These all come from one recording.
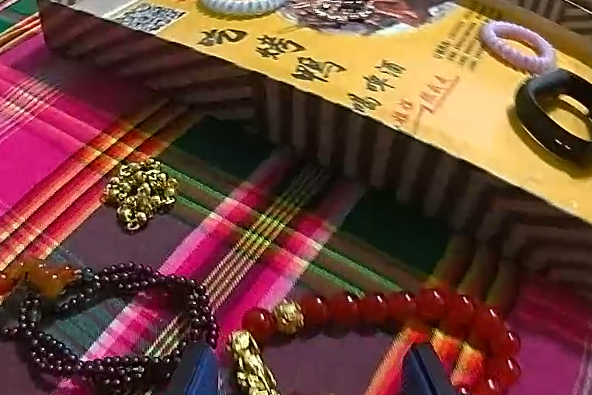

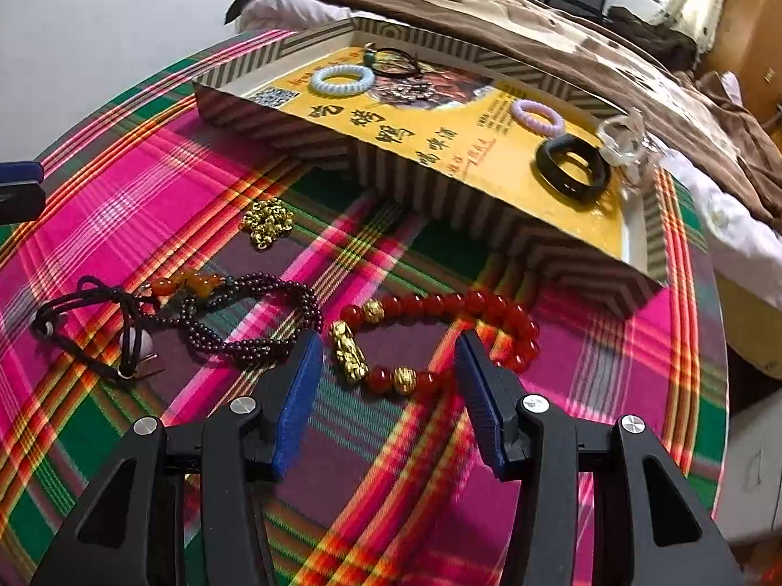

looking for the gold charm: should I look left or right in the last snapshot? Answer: Left
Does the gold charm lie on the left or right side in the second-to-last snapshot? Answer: Left
